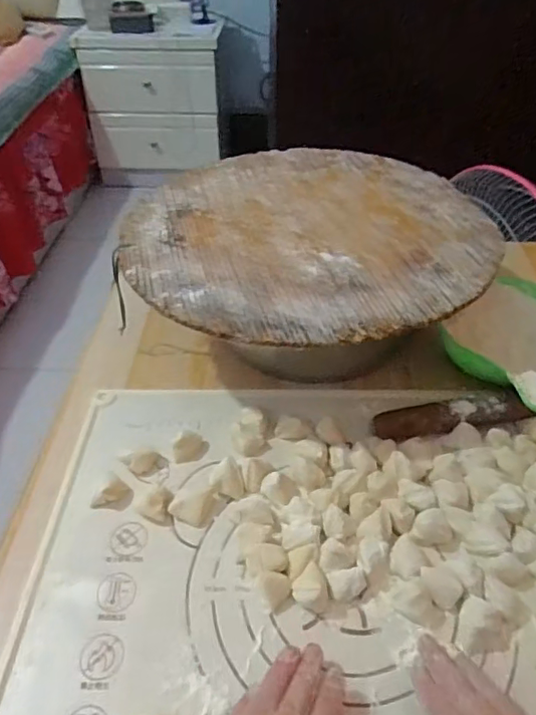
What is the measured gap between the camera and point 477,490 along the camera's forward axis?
46.5 centimetres

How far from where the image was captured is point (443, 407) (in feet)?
1.667

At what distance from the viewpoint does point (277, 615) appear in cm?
40.2

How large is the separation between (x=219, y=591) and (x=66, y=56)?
181.6cm

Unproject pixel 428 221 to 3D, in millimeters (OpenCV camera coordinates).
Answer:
(160, -136, 564)

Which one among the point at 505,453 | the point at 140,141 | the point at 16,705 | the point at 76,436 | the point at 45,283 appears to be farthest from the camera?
the point at 140,141

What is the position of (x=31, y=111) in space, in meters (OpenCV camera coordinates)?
(-0.630, -0.654, 1.502)

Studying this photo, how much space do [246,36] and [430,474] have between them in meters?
1.942

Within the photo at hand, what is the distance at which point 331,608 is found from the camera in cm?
40.1

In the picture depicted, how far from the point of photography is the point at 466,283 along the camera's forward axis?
1.575 feet

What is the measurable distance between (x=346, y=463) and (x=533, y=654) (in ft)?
0.615

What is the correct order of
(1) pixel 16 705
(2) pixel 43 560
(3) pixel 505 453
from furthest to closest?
(3) pixel 505 453, (2) pixel 43 560, (1) pixel 16 705

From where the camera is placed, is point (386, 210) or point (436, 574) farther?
point (386, 210)

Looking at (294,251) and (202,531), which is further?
(294,251)

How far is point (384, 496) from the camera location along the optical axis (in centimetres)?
46.5

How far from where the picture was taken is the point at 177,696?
14.30 inches

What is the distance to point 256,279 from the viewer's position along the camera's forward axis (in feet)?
1.613

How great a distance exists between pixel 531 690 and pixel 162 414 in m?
0.368

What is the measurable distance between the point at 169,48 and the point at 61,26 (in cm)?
35.7

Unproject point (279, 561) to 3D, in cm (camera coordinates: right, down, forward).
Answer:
(0.8, 15.0, 41.5)

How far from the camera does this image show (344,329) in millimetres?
435

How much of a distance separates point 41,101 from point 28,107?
82 mm
